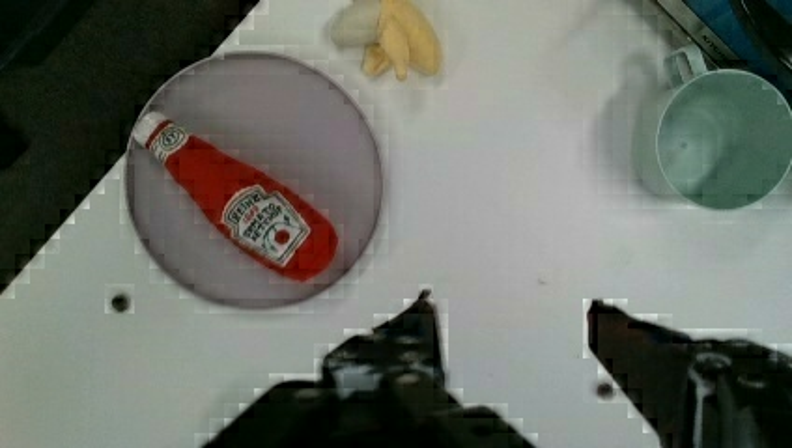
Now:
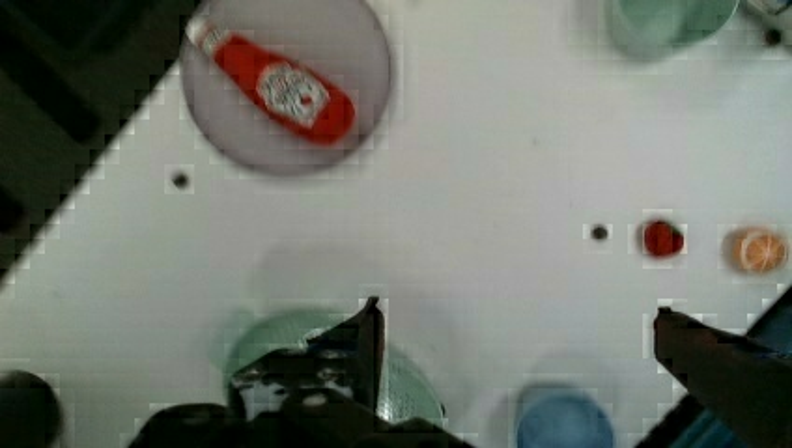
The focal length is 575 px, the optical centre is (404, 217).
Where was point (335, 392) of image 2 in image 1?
on the gripper
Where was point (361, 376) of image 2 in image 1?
on the gripper
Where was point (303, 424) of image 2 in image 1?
on the gripper
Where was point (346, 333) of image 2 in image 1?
on the gripper
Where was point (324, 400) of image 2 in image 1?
on the gripper
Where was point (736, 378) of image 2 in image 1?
on the gripper
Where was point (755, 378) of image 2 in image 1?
on the gripper
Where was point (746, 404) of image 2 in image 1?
on the gripper
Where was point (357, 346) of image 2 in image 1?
on the gripper
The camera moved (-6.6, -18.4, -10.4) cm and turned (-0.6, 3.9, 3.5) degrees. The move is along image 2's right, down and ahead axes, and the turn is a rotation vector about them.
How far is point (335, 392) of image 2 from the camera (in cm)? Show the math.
Match in image 1: it moves with the camera, so can't triangulate
Depth ≈ 10.2 cm
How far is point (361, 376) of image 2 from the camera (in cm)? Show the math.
Match in image 1: it moves with the camera, so can't triangulate
Depth ≈ 11.3 cm
